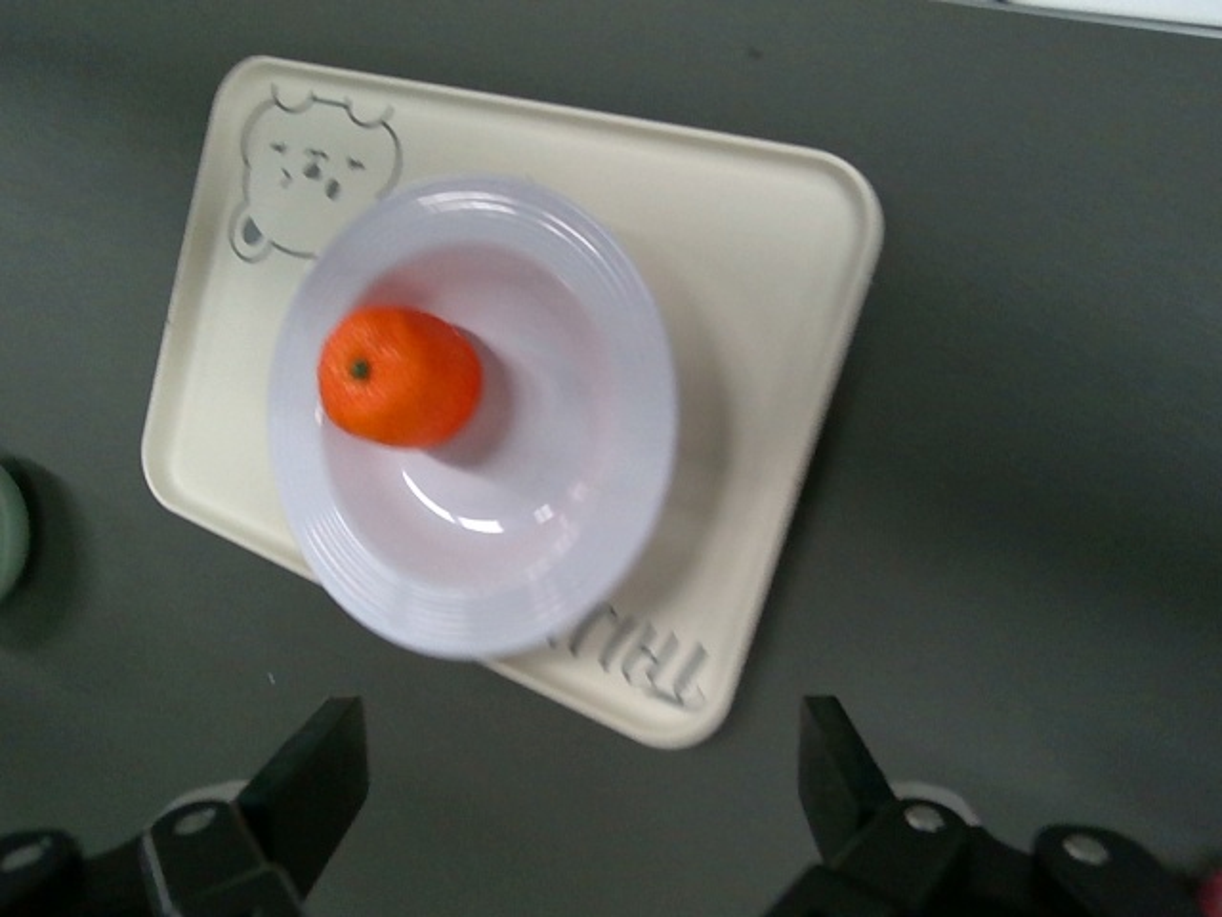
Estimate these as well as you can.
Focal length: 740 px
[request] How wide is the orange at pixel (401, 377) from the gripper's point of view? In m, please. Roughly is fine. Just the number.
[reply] 0.07
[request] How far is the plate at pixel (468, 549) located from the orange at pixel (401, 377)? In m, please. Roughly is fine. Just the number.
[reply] 0.10
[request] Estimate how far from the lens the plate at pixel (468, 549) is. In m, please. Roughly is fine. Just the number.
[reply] 0.38
